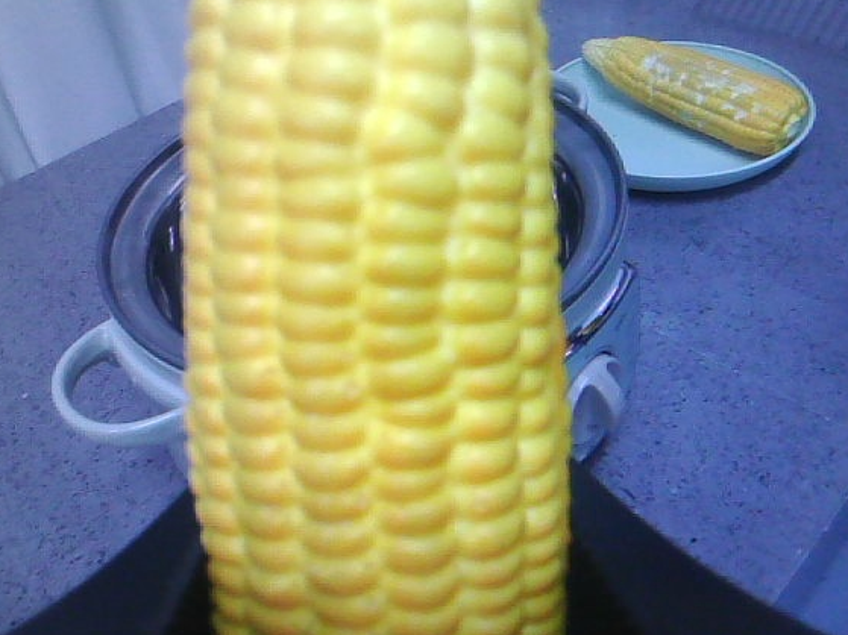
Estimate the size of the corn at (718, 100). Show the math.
Real span ~ 17.8 cm
Endpoints: (582, 52), (798, 128)
Apparent span = sqrt((798 - 582)**2 + (128 - 52)**2) = 229 px
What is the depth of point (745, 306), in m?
0.442
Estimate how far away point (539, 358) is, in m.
0.083
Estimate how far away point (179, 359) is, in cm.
29.0
